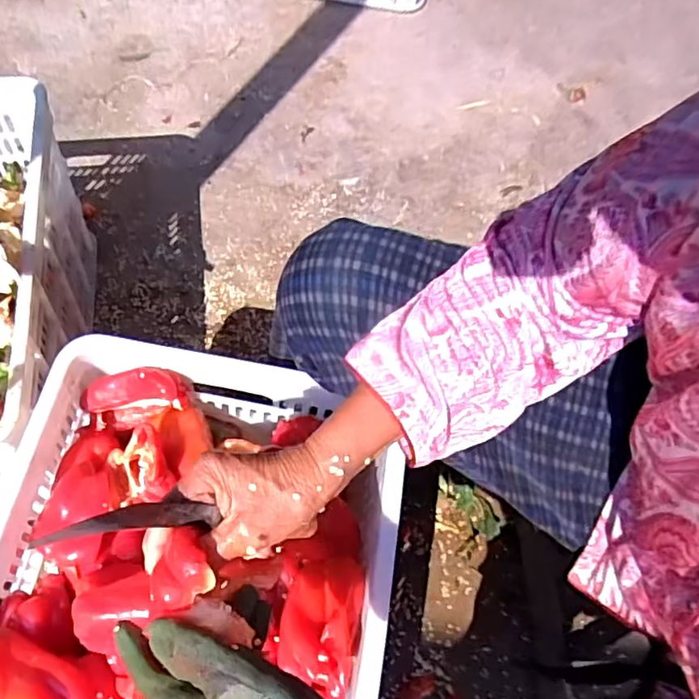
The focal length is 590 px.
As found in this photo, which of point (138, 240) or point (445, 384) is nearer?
point (445, 384)

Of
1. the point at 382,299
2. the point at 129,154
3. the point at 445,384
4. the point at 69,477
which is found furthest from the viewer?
the point at 129,154

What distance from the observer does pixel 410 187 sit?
113.9cm

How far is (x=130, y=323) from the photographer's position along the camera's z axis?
0.903 meters

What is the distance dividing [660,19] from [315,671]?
155.5 centimetres

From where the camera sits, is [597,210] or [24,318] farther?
[24,318]

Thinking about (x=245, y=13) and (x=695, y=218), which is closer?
(x=695, y=218)

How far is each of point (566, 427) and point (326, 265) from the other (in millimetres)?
220

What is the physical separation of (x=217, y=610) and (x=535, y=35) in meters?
1.393

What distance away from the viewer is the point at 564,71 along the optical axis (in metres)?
1.345

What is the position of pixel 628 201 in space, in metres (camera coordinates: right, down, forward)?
(0.127, -0.067, 0.333)

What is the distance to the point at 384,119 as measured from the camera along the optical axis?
121.6cm

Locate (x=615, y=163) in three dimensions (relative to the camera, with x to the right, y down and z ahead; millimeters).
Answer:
(126, -88, 348)

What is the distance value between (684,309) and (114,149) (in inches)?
40.80

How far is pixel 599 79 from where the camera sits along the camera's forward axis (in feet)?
4.426

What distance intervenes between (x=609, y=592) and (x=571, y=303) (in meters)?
0.246

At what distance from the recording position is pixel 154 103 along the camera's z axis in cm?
115.2

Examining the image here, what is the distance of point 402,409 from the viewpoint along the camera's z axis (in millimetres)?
388

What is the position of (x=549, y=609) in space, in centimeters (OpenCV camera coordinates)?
(25.4, 35.0, 81.3)

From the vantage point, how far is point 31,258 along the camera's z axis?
1.981 ft

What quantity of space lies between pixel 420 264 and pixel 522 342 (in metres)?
0.093

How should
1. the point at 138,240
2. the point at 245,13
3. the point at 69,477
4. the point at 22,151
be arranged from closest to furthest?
the point at 69,477 → the point at 22,151 → the point at 138,240 → the point at 245,13

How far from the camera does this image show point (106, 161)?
1.067 meters
